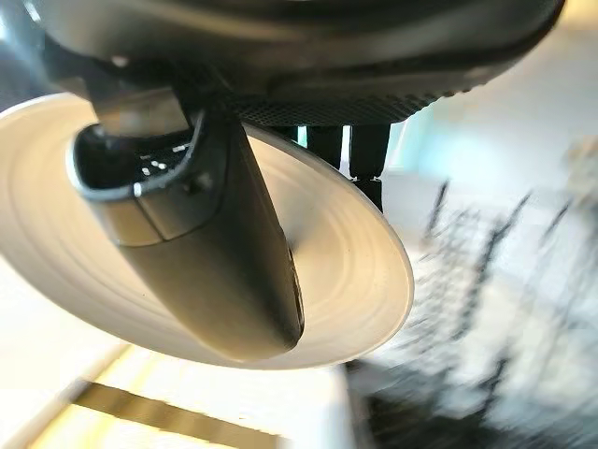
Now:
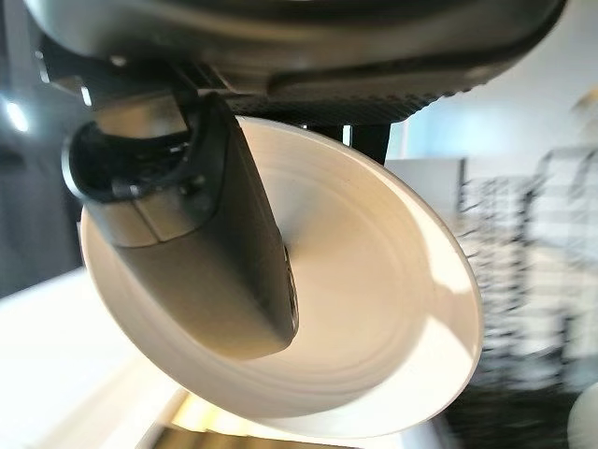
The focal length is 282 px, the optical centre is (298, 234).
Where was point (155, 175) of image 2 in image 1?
on the gripper
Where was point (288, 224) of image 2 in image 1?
hidden
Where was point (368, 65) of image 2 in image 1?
on the gripper
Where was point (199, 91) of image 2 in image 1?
on the gripper
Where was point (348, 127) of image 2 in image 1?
on the gripper
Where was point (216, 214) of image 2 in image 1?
on the gripper
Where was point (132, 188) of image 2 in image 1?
on the gripper
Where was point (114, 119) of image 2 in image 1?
on the gripper
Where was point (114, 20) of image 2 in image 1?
on the gripper
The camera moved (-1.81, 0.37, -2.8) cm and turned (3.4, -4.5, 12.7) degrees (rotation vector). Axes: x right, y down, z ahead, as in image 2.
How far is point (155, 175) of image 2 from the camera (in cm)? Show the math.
In image 1: it moves with the camera, so can't triangulate
Depth: about 5.5 cm
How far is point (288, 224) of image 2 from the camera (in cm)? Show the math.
In image 1: hidden, so can't triangulate
Depth: about 13.9 cm
